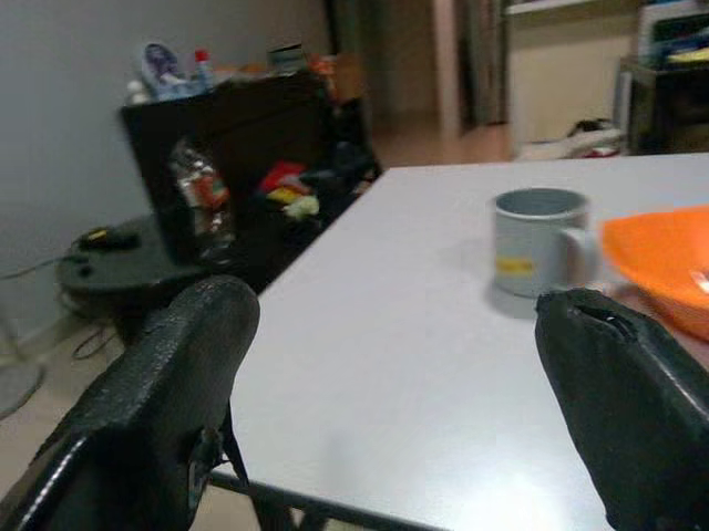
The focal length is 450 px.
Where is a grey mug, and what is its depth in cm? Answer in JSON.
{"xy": [545, 249], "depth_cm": 36.3}
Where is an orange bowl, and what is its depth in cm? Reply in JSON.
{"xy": [676, 242], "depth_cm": 37.6}
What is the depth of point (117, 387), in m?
0.06
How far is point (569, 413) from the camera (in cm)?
8.7
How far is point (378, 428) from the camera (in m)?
0.29
